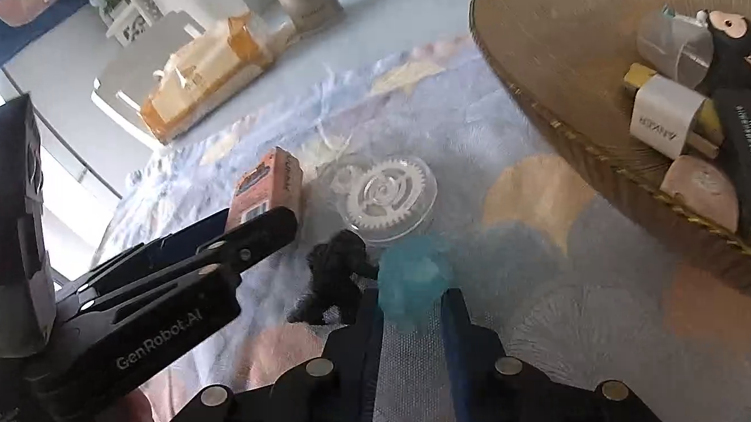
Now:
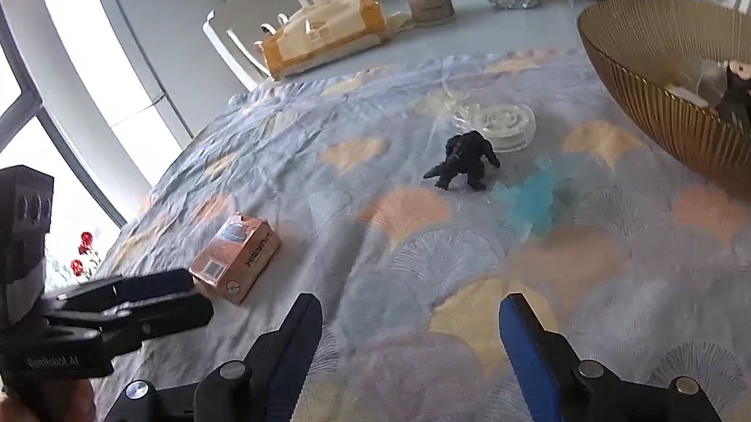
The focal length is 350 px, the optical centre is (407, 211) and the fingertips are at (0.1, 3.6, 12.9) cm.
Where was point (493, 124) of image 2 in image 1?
[373, 205]
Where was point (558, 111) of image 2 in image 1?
[472, 146]
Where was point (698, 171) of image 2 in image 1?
[687, 255]
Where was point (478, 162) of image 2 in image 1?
[348, 285]
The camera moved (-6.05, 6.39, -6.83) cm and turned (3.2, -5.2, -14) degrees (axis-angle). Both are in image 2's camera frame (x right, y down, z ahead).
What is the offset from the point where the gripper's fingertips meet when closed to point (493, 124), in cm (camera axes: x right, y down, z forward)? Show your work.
Same point in image 1: (373, 205)
Lens distortion: small
Without the rotation = (373, 205) rotated by (-3.2, 5.2, 14) degrees = (405, 220)
Parallax in y = 220 - 124 = 96 px
Pixels from centre = 220 - 211 = 9 px
Depth = (focal length × move down - pixels from centre × move ahead) / parallax = (350 × 6.39 - 9 × (-6.83)) / 96 = (2236.5 - (-61.47)) / 96 = 2297.97 / 96 = 23.9 cm
Right of the camera ≈ 6.2 cm
Down from the camera ≈ -6.2 cm
Offset = (right, down, depth) - fingertips = (6.2, -6.2, 23.9) - (0.1, 3.6, 12.9) = (6.1, -9.8, 11.0) cm
If I closed now, would that point be between the fingertips? no
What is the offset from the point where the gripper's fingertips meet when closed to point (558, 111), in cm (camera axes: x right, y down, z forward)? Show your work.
Same point in image 1: (472, 146)
Lens distortion: too large to triangulate
Estimated depth ≈ 24.2 cm
Right of the camera ≈ 11.6 cm
Down from the camera ≈ -7.7 cm
Offset = (right, down, depth) - fingertips = (11.6, -7.7, 24.2) - (0.1, 3.6, 12.9) = (11.5, -11.3, 11.3) cm
If I closed now, would that point be between the fingertips? no
